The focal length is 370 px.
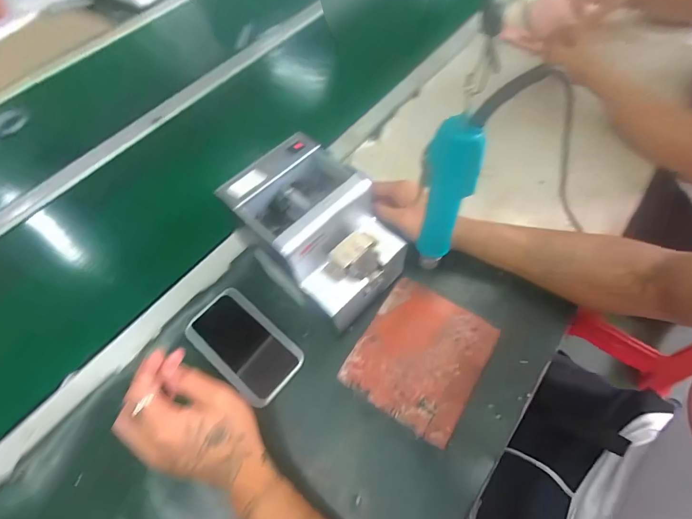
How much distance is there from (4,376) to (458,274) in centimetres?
62.3

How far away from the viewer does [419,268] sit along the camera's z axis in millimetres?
503

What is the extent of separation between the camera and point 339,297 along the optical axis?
40.4 centimetres

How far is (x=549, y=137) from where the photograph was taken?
19.48 inches

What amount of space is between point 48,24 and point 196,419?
1118mm

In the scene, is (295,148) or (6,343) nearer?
(295,148)

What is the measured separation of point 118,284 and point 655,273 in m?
0.739

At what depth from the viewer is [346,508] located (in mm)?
387

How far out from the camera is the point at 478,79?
67.2 cm

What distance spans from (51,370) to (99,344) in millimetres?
62

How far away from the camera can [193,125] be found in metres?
1.093

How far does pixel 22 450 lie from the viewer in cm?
41.5

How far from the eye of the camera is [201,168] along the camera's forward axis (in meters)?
1.208

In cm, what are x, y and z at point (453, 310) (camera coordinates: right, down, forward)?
(12.7, 5.9, 42.5)

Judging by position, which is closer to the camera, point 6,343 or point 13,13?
point 6,343

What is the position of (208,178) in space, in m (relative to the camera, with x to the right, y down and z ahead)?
(-0.458, -0.274, 1.237)

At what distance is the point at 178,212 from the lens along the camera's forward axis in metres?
1.294

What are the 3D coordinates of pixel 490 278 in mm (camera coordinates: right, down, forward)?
(197, 25, 489)

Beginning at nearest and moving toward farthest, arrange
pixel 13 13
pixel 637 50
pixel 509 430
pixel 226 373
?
pixel 509 430
pixel 226 373
pixel 637 50
pixel 13 13

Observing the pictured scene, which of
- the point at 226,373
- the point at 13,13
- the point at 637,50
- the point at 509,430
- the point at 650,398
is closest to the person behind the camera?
the point at 509,430

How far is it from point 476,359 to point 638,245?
230 mm

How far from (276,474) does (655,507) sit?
0.337 meters

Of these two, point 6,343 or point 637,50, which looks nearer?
point 6,343
